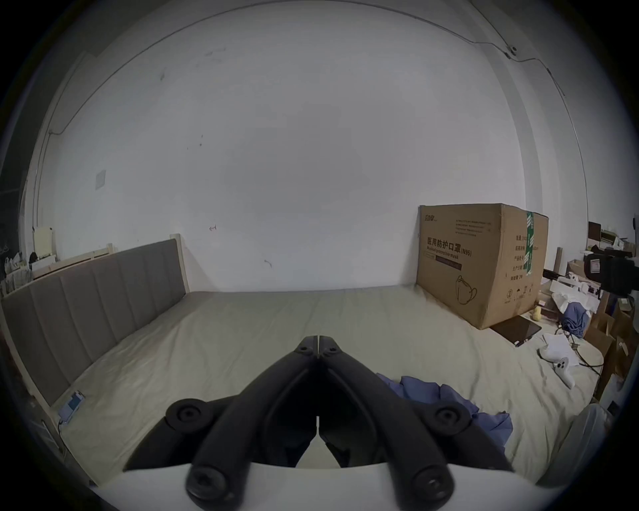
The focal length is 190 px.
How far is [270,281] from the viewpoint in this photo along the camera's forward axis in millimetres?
1083

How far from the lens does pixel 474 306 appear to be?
593mm

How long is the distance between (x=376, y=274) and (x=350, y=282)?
0.539 ft

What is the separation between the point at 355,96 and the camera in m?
0.881

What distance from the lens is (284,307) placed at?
0.867m

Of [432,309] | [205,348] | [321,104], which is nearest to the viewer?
[205,348]

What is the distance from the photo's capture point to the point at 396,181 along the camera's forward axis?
3.305ft

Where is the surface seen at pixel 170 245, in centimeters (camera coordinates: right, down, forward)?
(-88.1, -6.7, 89.2)

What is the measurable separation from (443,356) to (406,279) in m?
0.720

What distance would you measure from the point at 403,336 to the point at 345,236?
631 millimetres

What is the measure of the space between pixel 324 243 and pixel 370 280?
360 mm

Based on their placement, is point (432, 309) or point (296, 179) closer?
point (432, 309)

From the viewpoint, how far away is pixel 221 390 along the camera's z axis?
365 millimetres

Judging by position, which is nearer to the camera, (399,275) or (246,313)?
(246,313)

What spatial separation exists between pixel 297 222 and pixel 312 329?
0.588 metres

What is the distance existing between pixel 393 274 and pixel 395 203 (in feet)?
1.423

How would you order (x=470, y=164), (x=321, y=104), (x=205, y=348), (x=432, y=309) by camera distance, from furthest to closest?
(x=470, y=164) → (x=321, y=104) → (x=432, y=309) → (x=205, y=348)

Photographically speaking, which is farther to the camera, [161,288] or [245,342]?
[161,288]

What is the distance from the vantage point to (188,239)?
100.3cm

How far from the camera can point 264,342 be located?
0.590 metres

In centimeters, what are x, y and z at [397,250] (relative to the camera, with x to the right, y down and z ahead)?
(47.1, -3.8, 109.2)

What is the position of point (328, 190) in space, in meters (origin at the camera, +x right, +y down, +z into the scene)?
(0.050, -0.365, 1.002)

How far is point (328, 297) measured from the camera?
38.50 inches
